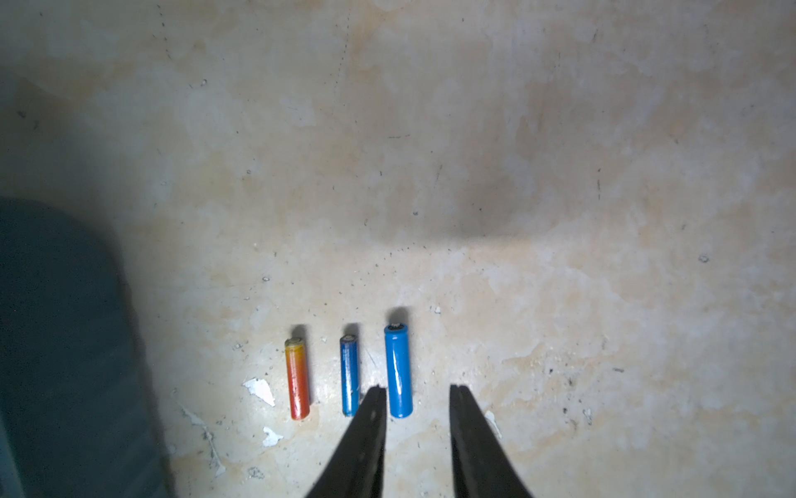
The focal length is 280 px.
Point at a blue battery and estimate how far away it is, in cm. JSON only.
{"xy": [396, 333], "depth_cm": 15.6}
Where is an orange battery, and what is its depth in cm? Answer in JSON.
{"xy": [294, 345], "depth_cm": 15.5}
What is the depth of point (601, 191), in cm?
17.1
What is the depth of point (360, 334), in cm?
16.6
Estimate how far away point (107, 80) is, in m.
0.142
